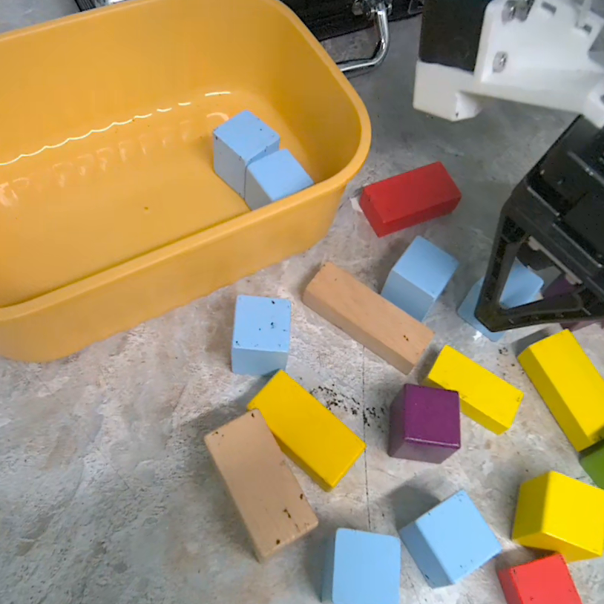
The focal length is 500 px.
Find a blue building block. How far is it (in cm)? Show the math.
Pixel: (362, 570)
Edges: (325, 565), (400, 576)
Apparent size = √((400 - 325)² + (576 - 565)²) = 76 px
Physical size ≈ 3.3 cm
Distance from the camera = focal length · physical size / apparent size = 500 · 3.3 / 76 = 21.7 cm
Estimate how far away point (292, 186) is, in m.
0.293
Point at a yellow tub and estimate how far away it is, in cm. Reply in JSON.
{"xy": [86, 325], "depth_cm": 24.4}
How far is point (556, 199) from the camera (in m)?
0.202
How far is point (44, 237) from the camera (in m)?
0.298
